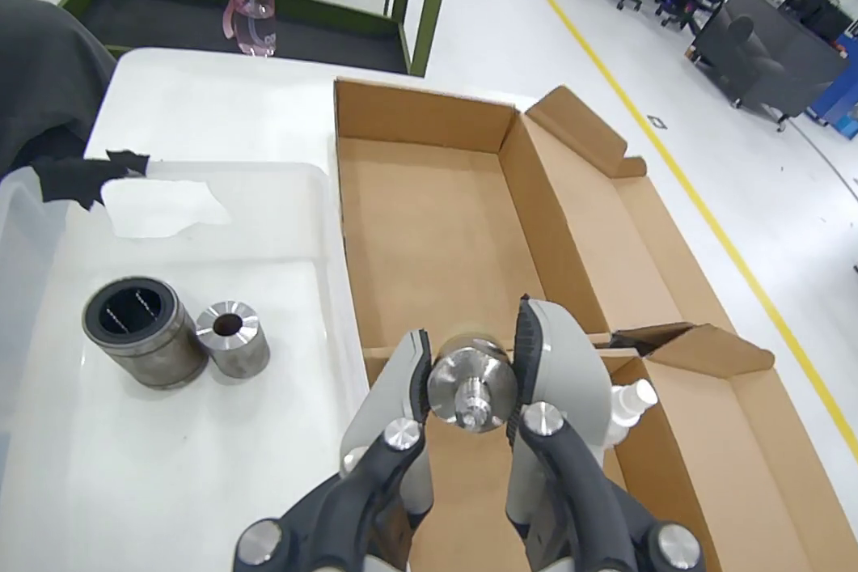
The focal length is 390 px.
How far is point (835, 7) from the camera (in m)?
2.52
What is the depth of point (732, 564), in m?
0.28
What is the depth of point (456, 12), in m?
2.14
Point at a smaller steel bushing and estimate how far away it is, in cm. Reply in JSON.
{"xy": [236, 336], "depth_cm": 26.1}
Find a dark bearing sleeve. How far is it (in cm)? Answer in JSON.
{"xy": [142, 332], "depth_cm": 22.6}
